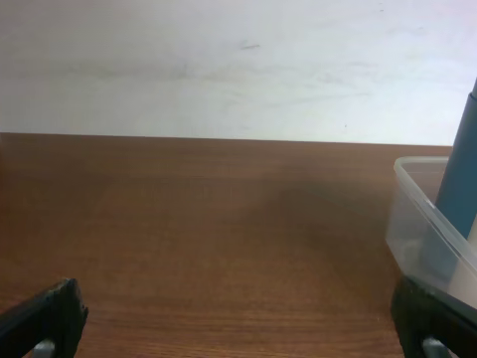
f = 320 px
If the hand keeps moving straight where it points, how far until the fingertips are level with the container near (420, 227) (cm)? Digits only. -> 17.2
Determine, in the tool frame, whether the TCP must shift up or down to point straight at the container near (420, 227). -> down
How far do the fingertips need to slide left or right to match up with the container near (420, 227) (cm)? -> right: 16.3
